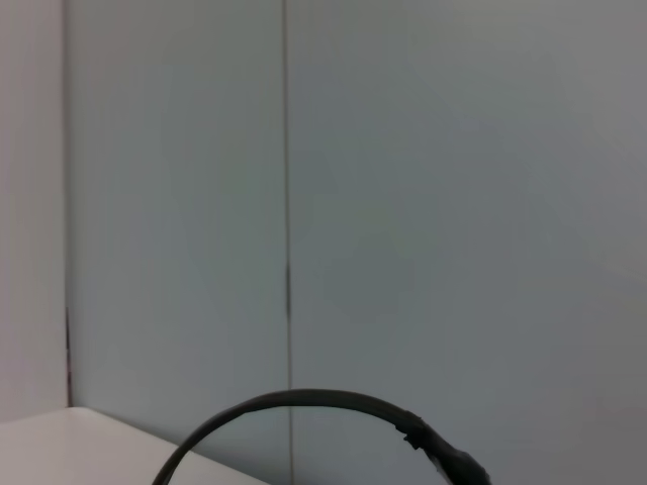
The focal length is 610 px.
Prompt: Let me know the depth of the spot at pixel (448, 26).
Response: 17.2 in

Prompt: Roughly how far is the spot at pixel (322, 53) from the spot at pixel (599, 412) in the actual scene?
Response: 13.5 in

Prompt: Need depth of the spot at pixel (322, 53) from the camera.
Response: 20.2 in

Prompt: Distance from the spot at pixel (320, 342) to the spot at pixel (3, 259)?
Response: 16.8 in

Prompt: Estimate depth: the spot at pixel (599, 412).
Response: 15.4 in

